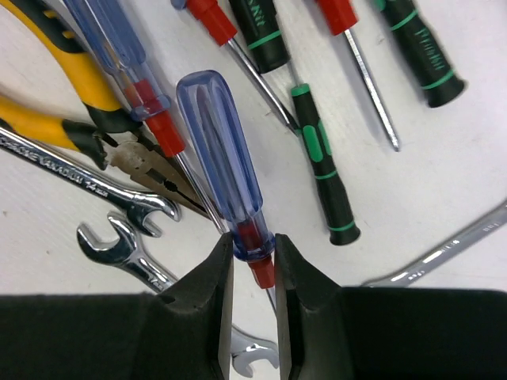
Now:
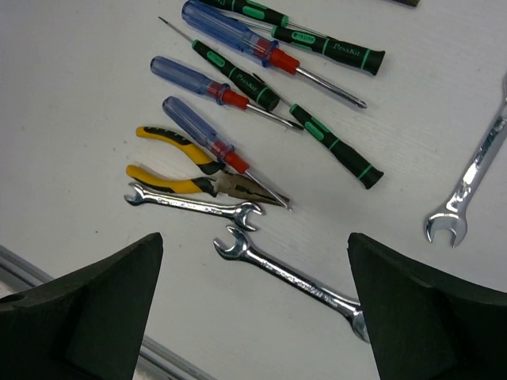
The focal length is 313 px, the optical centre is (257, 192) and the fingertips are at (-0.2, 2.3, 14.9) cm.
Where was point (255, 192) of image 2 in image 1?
[179, 191]
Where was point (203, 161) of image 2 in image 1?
[99, 104]
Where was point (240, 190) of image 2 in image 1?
[155, 178]
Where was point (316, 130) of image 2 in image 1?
[316, 144]
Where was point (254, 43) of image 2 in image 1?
out of view
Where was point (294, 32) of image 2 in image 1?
out of view
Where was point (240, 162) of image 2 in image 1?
[172, 137]
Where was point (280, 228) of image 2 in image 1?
[193, 242]
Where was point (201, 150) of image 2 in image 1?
[101, 79]
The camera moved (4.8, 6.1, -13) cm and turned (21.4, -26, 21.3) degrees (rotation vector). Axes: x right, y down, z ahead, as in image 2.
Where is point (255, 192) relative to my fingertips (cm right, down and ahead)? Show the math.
Match in image 1: (179, 191)
Lens distortion: small
With the camera's turn undone = (179, 191) rotated by (-21.4, 26, -21.3) degrees = (351, 316)
Disparity in y = 316 - 192 = 124 px
Pixels from centre = 316 - 192 = 124 px
Depth = (focal length · move down - pixels from centre · move ahead) / disparity = (313 · 6.1 - 124 · (-13)) / 124 = (1909.3 - (-1612)) / 124 = 3521.3 / 124 = 28.4 cm
Right of the camera = (x - centre x) · depth / focal length = (255 - 257) · 28.4 / 313 = -0.2 cm
Down from the camera = (y - centre y) · depth / focal length = (192 - 192) · 28.4 / 313 = 0.0 cm
From the fingertips = (right, down, depth) - fingertips = (-0.2, 0.0, 28.4) - (-0.2, 2.3, 14.9) = (0.0, -2.3, 13.5) cm
Is that point where the fingertips would close? no
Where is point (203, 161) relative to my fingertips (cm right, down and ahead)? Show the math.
Match in image 1: (99, 104)
Lens distortion: small
With the camera's turn undone = (99, 104) rotated by (-21.4, 26, -21.3) degrees = (254, 257)
Disparity in y = 257 - 161 = 96 px
Pixels from centre = 257 - 192 = 65 px
Depth = (focal length · move down - pixels from centre · move ahead) / disparity = (313 · 6.1 - 65 · (-13)) / 96 = (1909.3 - (-845)) / 96 = 2754.3 / 96 = 28.7 cm
Right of the camera = (x - centre x) · depth / focal length = (203 - 257) · 28.7 / 313 = -5.0 cm
Down from the camera = (y - centre y) · depth / focal length = (161 - 192) · 28.7 / 313 = -2.8 cm
From the fingertips = (right, down, depth) - fingertips = (-5.0, -2.8, 28.7) - (-0.2, 2.3, 14.9) = (-4.8, -5.1, 13.8) cm
Is that point where the fingertips would close? no
